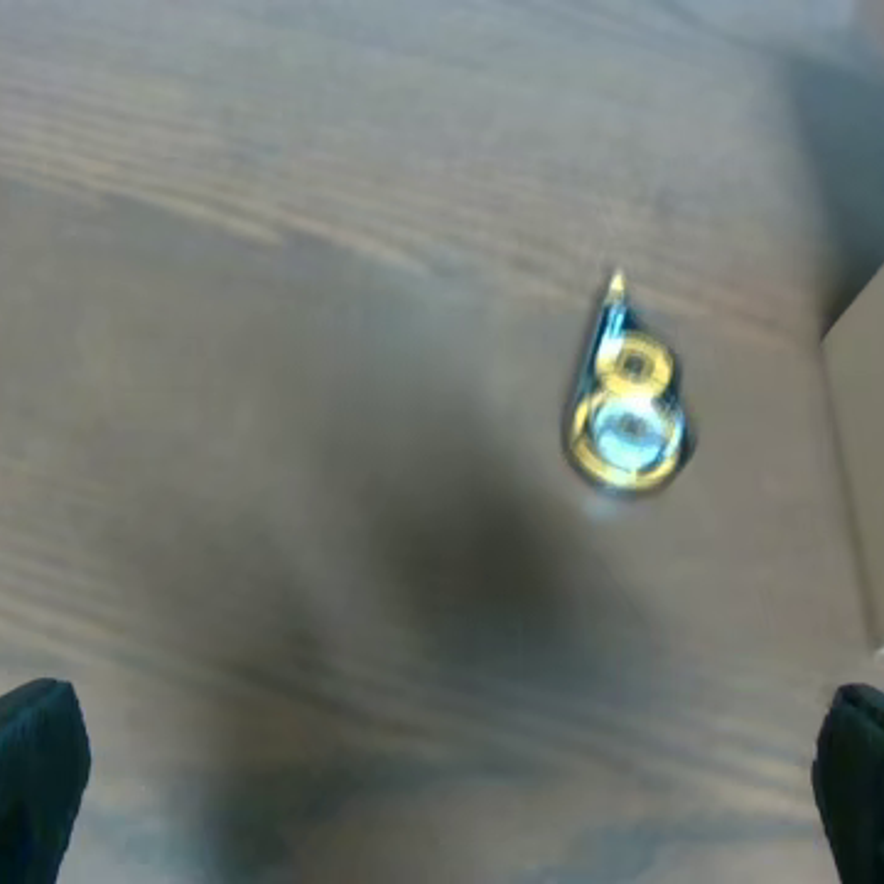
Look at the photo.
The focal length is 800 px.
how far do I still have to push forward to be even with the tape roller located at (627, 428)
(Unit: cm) 18.7 cm.
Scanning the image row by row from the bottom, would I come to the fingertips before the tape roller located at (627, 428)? Yes.
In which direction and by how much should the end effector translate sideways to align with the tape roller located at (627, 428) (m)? 0.064 m to the right.
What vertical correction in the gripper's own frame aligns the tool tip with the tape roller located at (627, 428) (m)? 0.048 m down.
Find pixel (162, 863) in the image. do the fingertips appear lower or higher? Higher.
